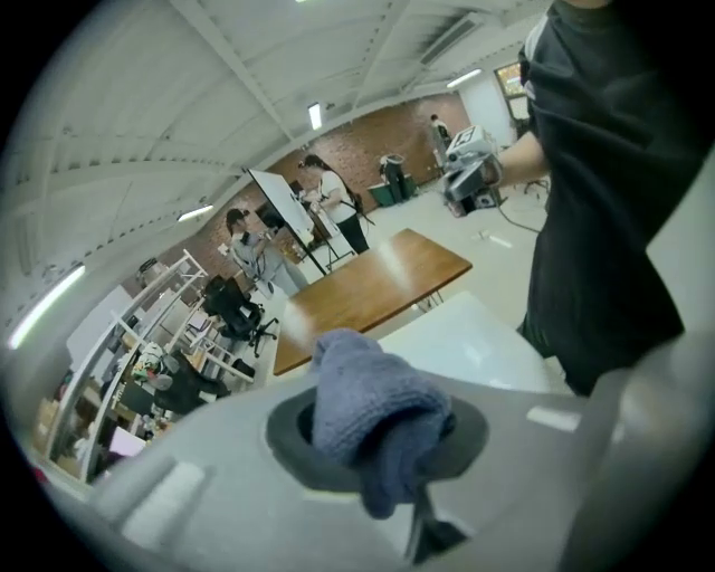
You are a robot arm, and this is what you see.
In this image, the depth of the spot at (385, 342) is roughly 0.51m.
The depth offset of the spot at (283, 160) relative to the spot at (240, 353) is 1.02m.
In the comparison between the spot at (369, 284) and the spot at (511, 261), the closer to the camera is the spot at (369, 284).
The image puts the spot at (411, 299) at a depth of 0.62m.
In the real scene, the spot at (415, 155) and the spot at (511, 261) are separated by 3.73m, point to point.
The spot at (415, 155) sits 3.53m from the camera.
